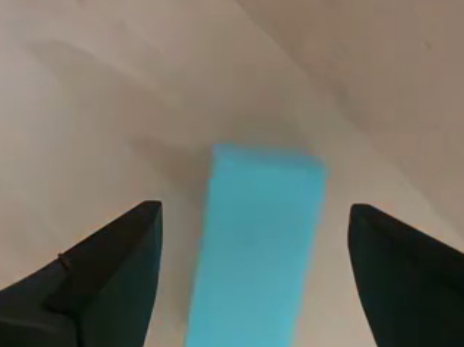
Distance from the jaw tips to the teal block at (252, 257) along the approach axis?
About 1.2 cm along the axis.
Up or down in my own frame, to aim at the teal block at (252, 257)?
Shift down, then it points at the teal block at (252, 257).
